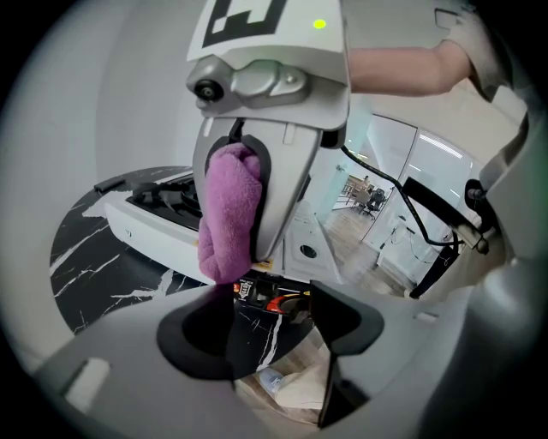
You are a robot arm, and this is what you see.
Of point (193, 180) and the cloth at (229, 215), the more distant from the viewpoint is point (193, 180).
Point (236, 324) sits 12.0cm from the camera.
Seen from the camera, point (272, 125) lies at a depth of 7.5cm.
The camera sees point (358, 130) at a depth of 159.9cm.
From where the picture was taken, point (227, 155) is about 6.7cm away.
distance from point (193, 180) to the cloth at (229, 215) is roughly 19.5cm
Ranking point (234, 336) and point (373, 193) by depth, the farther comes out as point (373, 193).
